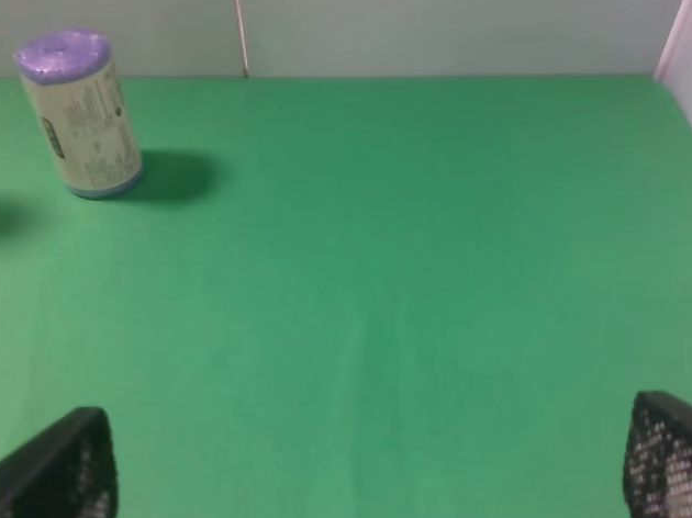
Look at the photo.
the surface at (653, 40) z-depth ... 61.6cm.
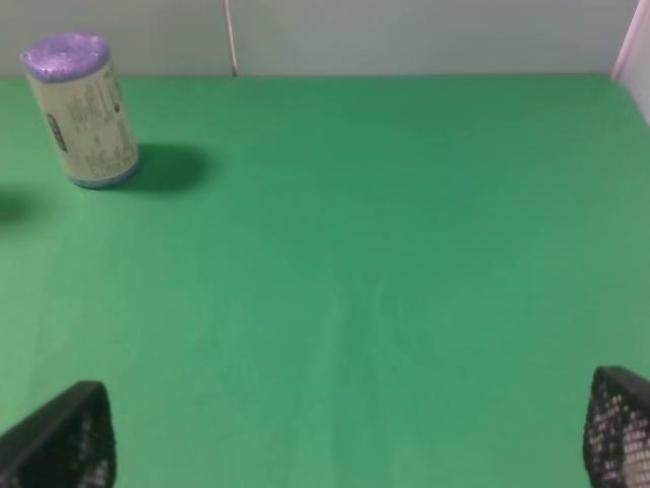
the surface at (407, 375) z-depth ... 38.2cm.
